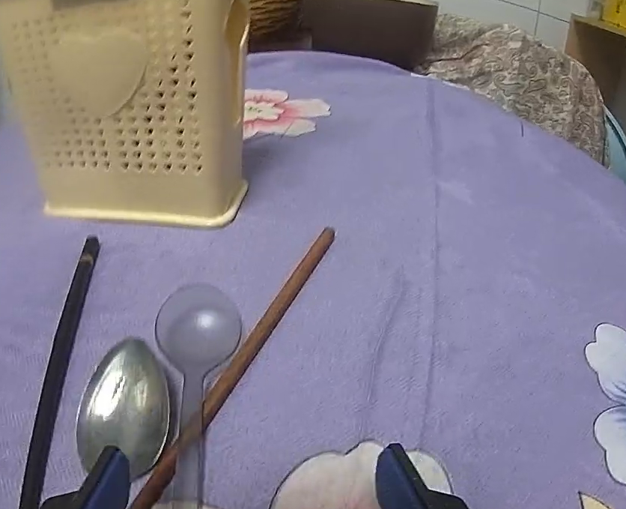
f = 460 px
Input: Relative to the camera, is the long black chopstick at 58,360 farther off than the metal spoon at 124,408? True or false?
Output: true
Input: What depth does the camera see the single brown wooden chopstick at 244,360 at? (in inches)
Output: 7.1 in
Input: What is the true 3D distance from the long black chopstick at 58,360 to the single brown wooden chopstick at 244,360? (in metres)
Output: 0.081 m
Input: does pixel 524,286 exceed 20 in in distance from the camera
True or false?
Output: false
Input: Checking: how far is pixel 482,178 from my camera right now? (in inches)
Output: 14.0 in
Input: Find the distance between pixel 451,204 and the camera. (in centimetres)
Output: 31.2 cm
